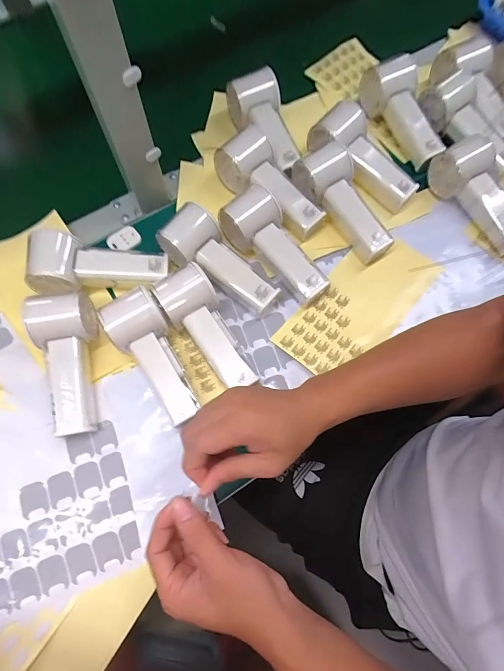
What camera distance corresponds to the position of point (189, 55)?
0.78 m

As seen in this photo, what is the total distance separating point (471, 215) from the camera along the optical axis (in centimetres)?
47.3

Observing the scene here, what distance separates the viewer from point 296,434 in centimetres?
27.0

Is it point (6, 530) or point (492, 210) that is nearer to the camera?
point (6, 530)

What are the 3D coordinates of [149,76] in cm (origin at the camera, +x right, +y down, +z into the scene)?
(-22.9, -57.2, 86.4)

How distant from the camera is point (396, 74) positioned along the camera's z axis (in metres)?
0.52

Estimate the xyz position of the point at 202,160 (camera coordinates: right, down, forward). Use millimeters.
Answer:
(-66, -231, 503)

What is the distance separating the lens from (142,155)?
40.5cm

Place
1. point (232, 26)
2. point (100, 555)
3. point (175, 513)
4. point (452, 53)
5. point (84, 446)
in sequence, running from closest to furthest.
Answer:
1. point (175, 513)
2. point (100, 555)
3. point (84, 446)
4. point (452, 53)
5. point (232, 26)

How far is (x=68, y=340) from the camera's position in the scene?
35.9 cm

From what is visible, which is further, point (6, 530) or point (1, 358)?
point (1, 358)

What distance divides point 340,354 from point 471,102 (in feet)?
1.36

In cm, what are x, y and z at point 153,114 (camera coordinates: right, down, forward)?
(-25.2, -55.4, 97.2)

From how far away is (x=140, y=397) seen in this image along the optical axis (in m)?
0.37

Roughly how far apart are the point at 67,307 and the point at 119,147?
0.18 meters

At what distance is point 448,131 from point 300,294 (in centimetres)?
33.9

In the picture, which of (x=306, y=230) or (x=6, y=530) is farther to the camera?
(x=306, y=230)

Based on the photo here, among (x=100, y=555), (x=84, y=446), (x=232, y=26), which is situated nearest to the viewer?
(x=100, y=555)

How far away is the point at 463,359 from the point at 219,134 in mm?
452

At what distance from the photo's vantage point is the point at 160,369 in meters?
0.36

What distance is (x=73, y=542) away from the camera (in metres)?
0.32

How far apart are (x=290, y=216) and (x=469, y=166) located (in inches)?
9.44

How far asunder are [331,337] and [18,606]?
41.4 centimetres
